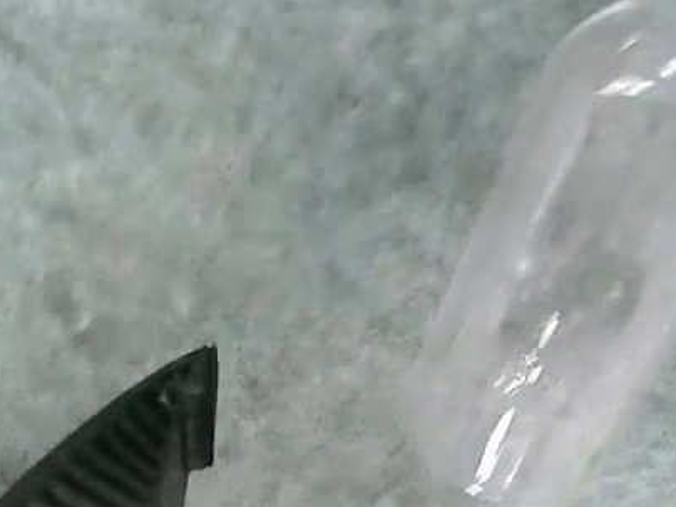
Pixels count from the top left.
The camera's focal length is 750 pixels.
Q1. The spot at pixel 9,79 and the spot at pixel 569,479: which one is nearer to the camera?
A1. It's the spot at pixel 9,79.

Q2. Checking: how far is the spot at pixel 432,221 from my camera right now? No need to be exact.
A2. About 167 millimetres from the camera.

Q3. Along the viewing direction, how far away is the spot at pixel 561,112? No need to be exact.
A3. The camera is 162 millimetres from the spot at pixel 561,112.

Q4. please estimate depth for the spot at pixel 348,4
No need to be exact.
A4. Somewhere near 150 millimetres.

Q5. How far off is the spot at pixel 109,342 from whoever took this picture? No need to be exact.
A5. About 170 millimetres.

